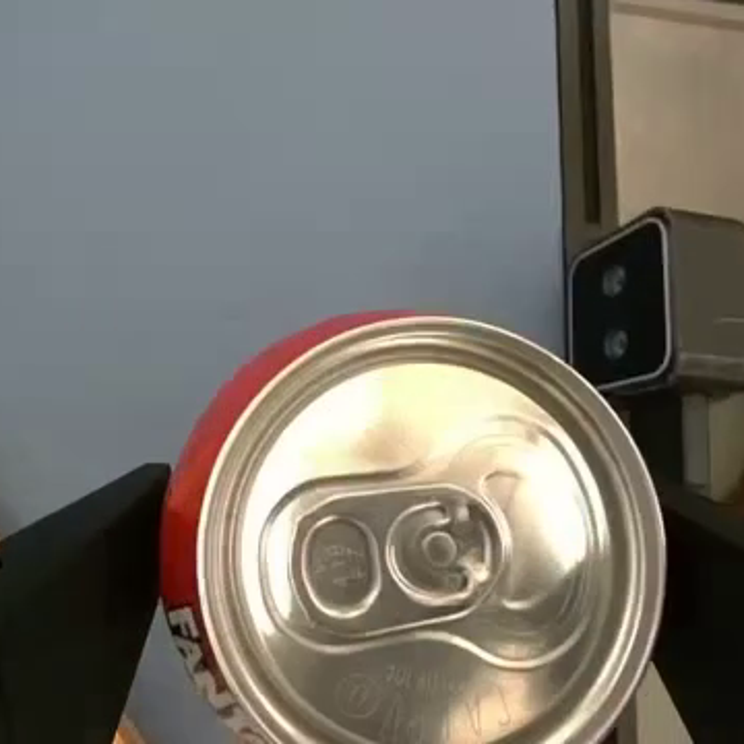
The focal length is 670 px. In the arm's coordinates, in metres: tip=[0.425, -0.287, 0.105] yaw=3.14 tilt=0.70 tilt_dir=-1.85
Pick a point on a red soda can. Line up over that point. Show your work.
Red soda can: at (420, 548)
Where the gripper would land: (383, 495)
Offset right in the picture ≈ -0.004 m
Offset up in the picture ≈ -0.010 m
Picture right, in the arm's axes = (cos(yaw), sin(yaw)) = (cos(3.14), sin(3.14)) = (-1.000, 0.002)
Picture up, in the arm's axes = (-sin(yaw), cos(yaw)) = (-0.002, -1.000)
Move = offset right × picture right + offset up × picture up = -0.004 × (-1.000, 0.002) + (-0.010) × (-0.002, -1.000) = (0.004, 0.010) m
Goal = tip + move = (0.425, -0.287) + (0.004, 0.010) = (0.429, -0.277) m
Length of the move = √(0.004² + 0.010²) = 0.011 m
Lined up already (within 0.02 m)? 0.011 < 0.02, so yes
